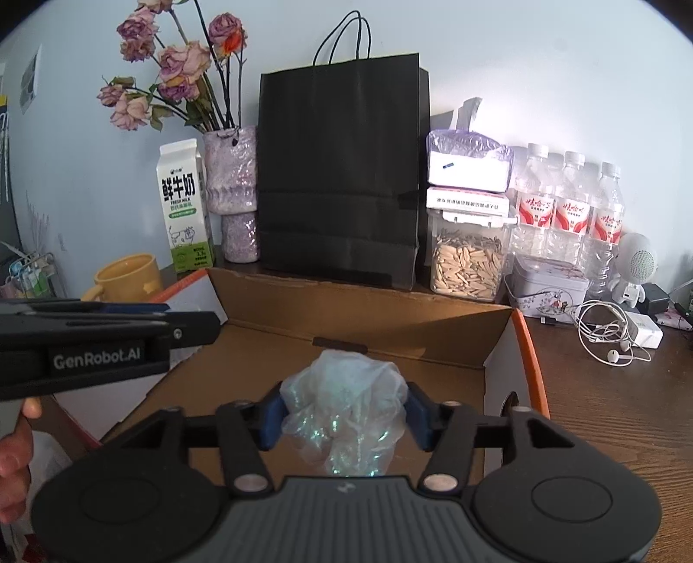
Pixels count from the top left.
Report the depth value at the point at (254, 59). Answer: 0.455 metres
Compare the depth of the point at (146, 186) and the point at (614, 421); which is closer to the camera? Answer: the point at (614, 421)
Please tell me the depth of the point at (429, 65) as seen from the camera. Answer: 0.385 metres
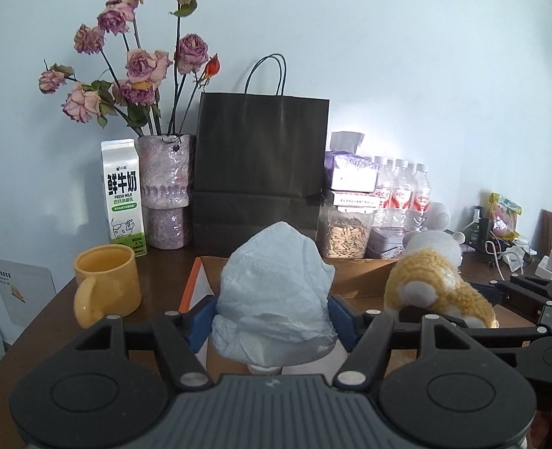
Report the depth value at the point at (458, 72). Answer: 0.570 metres
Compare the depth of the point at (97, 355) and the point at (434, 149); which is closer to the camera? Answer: the point at (97, 355)
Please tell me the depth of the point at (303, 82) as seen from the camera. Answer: 0.568 metres
